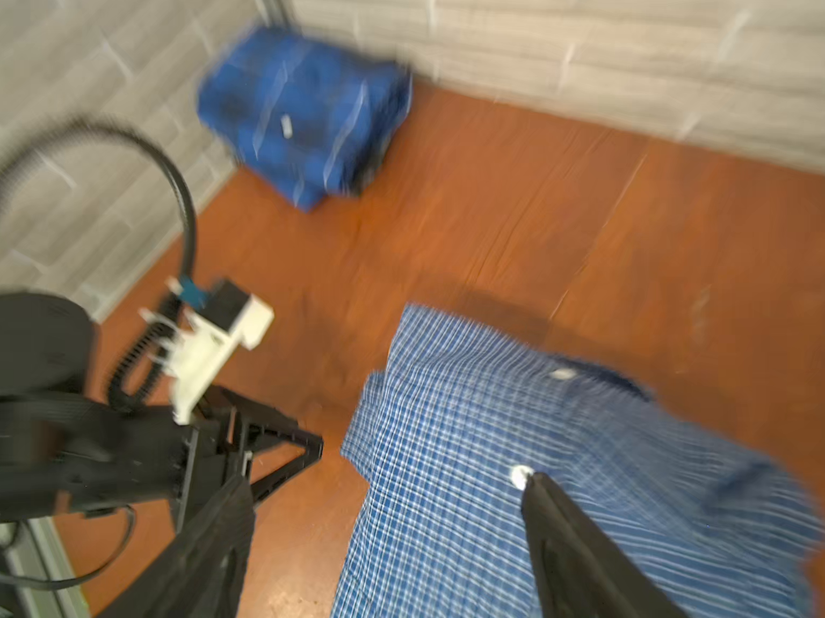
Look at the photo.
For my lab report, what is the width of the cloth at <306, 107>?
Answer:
19.7 cm
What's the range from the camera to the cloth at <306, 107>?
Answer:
46.0 cm
